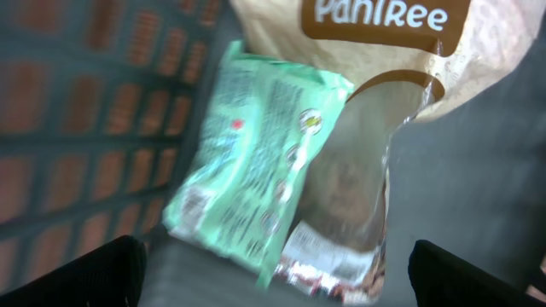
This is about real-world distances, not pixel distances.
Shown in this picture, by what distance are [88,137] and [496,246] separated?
236 mm

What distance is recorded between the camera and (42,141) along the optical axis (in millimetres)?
107

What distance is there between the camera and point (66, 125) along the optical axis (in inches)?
4.49

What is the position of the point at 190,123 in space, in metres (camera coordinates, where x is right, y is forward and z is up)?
(-0.056, 0.188, 0.021)

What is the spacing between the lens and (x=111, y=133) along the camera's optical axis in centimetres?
13.6

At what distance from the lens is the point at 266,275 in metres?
0.150

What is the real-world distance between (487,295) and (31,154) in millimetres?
151

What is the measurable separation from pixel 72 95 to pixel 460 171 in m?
0.211

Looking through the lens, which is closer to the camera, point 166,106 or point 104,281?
point 104,281

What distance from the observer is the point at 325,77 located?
0.478ft

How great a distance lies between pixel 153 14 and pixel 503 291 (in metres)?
0.166

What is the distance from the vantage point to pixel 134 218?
17.4 centimetres

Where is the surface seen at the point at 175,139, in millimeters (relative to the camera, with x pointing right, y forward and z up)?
(-65, 183, 10)

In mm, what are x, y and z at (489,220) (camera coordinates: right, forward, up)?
(134, 170, -41)

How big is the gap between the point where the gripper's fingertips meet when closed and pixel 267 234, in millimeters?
51

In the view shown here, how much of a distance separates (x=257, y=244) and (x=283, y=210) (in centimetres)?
2.3

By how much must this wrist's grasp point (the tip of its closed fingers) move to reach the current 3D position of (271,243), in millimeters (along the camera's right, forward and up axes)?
(0, 51, -14)

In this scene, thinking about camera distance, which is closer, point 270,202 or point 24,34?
point 24,34

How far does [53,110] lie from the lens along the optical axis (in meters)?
0.107

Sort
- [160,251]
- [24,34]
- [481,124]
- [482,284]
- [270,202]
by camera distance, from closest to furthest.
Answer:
[482,284], [24,34], [270,202], [481,124], [160,251]

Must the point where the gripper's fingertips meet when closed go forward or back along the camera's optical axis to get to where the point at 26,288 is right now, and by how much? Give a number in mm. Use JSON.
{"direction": "back", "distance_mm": 36}

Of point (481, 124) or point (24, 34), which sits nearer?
point (24, 34)

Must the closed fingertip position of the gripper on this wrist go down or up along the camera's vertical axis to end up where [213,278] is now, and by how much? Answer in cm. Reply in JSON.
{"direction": "down", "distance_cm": 6.3}

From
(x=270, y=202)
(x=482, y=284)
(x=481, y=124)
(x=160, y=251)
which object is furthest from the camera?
(x=160, y=251)

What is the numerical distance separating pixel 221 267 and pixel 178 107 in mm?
123

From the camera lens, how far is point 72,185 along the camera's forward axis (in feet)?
0.412

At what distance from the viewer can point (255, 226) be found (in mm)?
146
